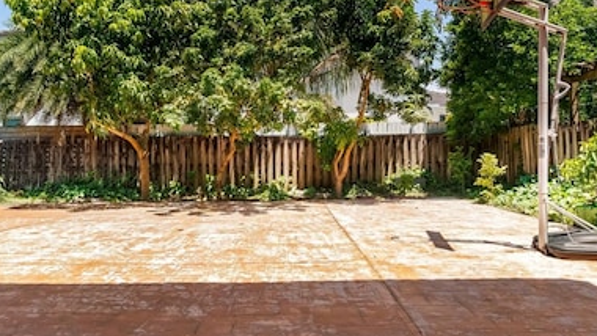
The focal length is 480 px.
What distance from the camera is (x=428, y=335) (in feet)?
9.66

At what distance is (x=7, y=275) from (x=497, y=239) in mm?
5278

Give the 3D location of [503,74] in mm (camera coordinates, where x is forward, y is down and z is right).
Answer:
(9689, -1882, 4098)

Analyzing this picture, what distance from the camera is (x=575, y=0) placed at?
387 inches

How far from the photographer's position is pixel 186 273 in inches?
172

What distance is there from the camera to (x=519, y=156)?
1024cm

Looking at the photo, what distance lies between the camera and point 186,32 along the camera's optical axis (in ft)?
28.4

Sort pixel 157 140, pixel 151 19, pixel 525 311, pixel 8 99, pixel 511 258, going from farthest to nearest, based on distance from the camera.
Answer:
pixel 8 99, pixel 157 140, pixel 151 19, pixel 511 258, pixel 525 311

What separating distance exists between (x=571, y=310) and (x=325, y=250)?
2524mm

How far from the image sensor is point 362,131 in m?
11.2

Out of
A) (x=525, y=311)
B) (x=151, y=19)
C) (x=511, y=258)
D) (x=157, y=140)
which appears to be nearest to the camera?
(x=525, y=311)

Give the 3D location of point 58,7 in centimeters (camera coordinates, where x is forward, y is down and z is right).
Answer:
(818, -282, -420)

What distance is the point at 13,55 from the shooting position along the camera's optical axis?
12.3m

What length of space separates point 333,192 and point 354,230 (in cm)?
435

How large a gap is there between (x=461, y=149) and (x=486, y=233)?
529 centimetres

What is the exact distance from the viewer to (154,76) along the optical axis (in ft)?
28.1

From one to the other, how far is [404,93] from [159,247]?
6.29m

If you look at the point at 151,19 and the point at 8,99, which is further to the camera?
the point at 8,99

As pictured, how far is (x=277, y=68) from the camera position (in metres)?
9.04

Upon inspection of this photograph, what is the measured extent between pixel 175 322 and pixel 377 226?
14.1ft

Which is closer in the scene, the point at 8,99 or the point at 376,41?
the point at 376,41

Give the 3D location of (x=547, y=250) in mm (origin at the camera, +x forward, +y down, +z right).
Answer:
(5085, 850, 2574)
